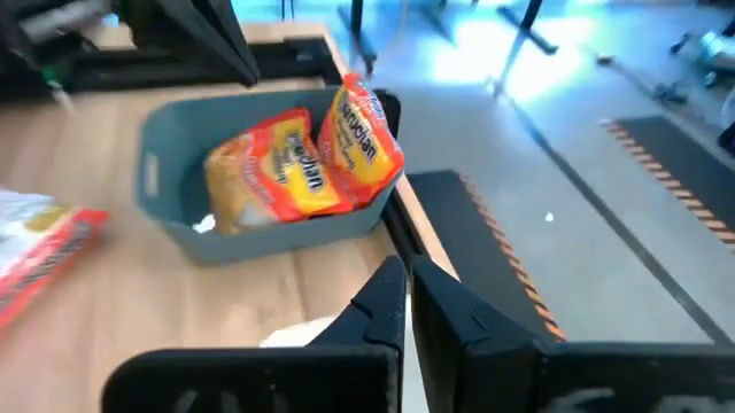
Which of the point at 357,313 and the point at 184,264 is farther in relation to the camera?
the point at 184,264

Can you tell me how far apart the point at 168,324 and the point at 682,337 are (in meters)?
1.628

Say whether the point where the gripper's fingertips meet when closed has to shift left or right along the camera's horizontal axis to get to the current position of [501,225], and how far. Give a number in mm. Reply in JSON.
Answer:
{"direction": "right", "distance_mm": 509}

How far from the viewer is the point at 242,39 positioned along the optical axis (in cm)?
24.7

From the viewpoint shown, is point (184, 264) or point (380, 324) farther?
point (184, 264)

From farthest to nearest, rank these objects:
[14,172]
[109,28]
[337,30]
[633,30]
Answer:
1. [633,30]
2. [337,30]
3. [109,28]
4. [14,172]

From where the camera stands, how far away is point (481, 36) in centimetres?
267.5

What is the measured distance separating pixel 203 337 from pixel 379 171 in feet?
0.598

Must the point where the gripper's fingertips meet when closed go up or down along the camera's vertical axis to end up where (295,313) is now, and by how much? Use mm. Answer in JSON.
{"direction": "down", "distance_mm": 68}

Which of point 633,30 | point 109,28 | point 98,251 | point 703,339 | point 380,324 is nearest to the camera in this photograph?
point 380,324

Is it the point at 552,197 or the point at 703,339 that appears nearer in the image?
the point at 703,339

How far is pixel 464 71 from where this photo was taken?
7.608 ft

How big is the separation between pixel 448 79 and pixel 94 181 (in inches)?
83.85

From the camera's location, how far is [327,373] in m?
0.035

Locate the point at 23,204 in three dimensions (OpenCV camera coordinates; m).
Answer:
(-0.273, -0.001, 0.286)

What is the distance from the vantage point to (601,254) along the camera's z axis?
1.487 m

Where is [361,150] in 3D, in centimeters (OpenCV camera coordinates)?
(-1.1, -4.5, 30.2)

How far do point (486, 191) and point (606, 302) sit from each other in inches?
24.61

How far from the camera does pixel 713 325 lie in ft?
4.369

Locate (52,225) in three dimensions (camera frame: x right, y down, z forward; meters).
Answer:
(-0.248, 0.015, 0.282)

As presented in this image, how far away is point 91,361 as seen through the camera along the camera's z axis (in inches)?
10.17

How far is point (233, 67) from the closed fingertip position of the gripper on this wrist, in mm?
203

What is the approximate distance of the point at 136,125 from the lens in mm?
420

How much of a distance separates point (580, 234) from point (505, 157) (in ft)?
1.631

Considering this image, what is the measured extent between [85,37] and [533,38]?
9.545 feet

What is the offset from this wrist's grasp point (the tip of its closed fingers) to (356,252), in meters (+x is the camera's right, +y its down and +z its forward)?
(-0.027, 0.024, 0.233)

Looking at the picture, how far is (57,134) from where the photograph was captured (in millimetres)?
395
